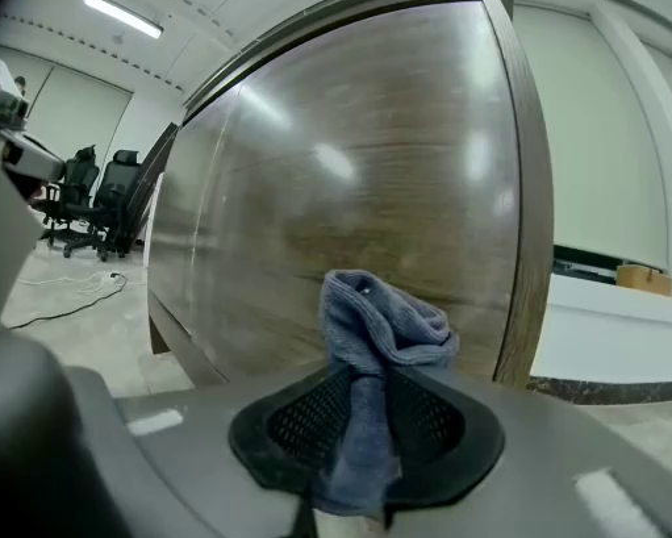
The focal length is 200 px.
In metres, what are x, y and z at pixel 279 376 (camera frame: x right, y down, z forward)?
(-0.026, 0.047, 0.082)

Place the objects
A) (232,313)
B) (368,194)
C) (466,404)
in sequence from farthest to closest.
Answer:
(232,313)
(368,194)
(466,404)

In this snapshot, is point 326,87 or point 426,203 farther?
point 326,87

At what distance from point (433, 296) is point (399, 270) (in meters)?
0.03

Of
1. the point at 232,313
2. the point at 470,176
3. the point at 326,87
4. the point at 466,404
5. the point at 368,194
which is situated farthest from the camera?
the point at 232,313

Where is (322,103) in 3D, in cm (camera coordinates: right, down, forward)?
(-1.7, -14.4, 14.4)

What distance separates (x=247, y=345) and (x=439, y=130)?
22.4 cm

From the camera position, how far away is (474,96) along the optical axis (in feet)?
0.26

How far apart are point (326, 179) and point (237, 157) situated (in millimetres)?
155

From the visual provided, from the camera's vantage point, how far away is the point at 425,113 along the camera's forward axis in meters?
0.10

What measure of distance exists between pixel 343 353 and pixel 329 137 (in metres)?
0.15

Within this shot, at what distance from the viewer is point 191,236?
0.27m

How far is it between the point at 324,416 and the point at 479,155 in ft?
0.51

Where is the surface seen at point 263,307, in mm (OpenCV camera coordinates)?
(-60, 31, 161)

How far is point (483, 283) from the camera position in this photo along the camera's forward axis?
95 mm

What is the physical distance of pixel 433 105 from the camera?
0.09 m

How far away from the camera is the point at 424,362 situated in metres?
0.09

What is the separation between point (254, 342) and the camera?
16.7cm

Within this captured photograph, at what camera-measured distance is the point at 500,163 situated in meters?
0.07

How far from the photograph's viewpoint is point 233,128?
23.4 cm

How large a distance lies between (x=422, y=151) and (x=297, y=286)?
0.12 metres

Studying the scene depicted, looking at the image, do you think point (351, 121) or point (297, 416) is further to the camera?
point (351, 121)

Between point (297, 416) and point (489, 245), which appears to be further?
point (489, 245)
